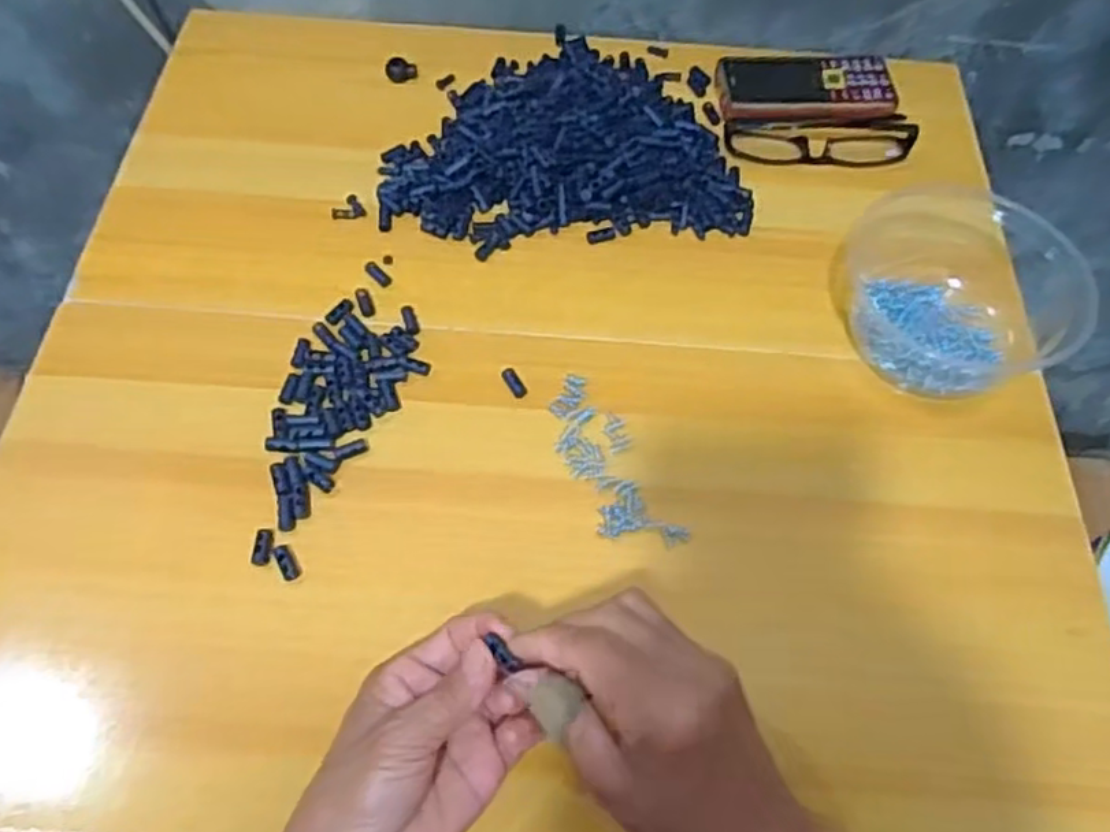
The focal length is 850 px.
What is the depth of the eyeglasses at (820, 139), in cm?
59.9
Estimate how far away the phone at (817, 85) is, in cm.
61.2
